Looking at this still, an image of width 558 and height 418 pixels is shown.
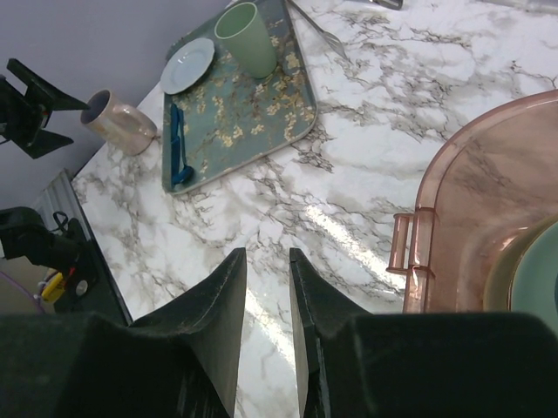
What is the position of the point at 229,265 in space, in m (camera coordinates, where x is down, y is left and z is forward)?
(0.019, 0.018, 0.121)

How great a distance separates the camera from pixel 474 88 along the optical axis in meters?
0.434

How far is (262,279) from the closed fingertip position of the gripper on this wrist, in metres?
0.323

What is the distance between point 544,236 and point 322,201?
255mm

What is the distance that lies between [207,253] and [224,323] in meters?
0.441

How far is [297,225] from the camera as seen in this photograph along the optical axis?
0.472 m

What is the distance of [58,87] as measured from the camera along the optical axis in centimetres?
73.6

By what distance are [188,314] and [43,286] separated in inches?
30.44

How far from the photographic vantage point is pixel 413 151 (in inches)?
17.24

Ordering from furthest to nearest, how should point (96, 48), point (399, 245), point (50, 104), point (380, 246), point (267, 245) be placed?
1. point (96, 48)
2. point (50, 104)
3. point (267, 245)
4. point (380, 246)
5. point (399, 245)

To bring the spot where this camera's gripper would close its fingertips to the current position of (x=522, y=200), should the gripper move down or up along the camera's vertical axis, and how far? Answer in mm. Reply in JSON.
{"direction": "up", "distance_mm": 30}

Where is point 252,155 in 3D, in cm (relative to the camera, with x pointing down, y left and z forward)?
(-9.1, 4.7, 55.9)

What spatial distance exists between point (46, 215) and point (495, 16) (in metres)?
0.951

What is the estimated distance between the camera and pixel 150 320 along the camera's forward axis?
7.5 centimetres

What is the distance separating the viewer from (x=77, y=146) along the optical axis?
2.746 ft

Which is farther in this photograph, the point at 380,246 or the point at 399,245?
the point at 380,246

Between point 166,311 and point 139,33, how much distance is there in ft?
2.827

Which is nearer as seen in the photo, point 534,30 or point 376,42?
point 534,30

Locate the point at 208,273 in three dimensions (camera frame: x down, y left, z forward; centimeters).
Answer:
(9.4, 10.8, 50.9)

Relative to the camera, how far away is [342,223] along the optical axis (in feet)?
1.451

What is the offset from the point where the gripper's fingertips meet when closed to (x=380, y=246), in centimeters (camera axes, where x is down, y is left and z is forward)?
(2.2, -12.4, 25.9)

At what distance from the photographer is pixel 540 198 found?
1.150ft

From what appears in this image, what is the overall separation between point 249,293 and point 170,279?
152 mm

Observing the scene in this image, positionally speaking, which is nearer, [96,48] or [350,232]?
[350,232]

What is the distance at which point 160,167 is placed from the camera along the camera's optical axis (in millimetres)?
667

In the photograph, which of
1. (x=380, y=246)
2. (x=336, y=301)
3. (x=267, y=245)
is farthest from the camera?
(x=267, y=245)

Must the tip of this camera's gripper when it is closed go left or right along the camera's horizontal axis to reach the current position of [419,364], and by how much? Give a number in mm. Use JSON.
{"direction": "right", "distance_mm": 19}
